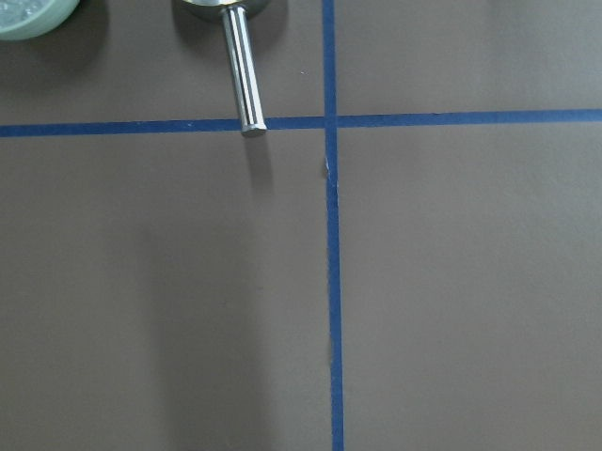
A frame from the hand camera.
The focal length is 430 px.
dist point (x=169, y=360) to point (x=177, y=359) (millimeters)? 6
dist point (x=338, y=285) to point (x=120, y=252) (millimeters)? 185
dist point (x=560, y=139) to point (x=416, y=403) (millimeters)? 252
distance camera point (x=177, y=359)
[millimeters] 368
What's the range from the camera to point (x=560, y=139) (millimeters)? 361
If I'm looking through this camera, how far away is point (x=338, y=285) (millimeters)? 366
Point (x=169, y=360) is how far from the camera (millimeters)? 368
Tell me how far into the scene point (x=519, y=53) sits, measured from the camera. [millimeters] 360
